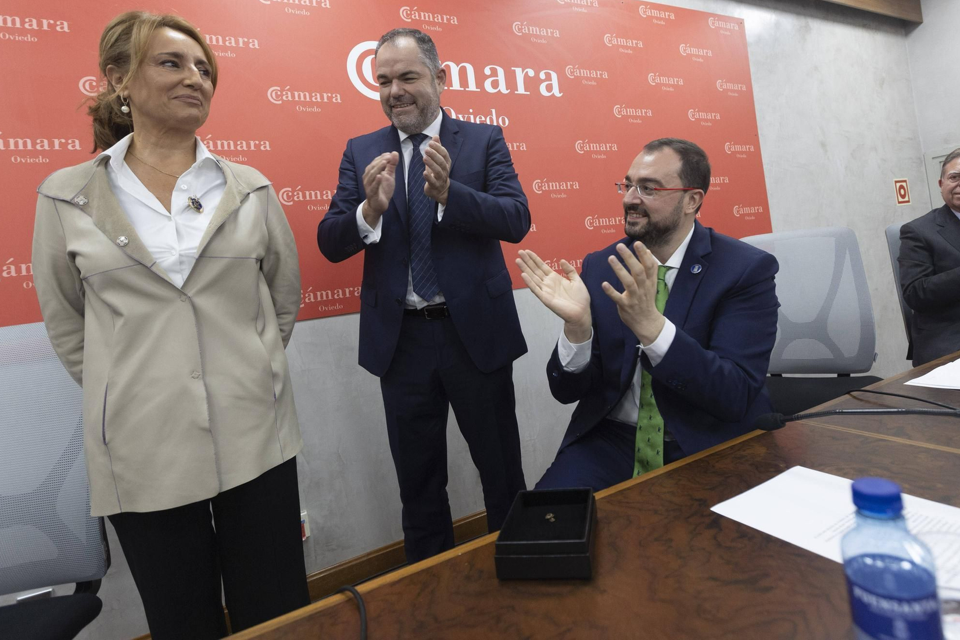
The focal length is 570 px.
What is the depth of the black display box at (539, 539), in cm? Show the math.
Endpoints: (496, 540), (594, 540)
True size ~ 12.4 cm
Size in the image = 594 - 496 = 98 px
Distance = focal length * true size / size in the image = 570 * 12.4 / 98 = 72.1 cm
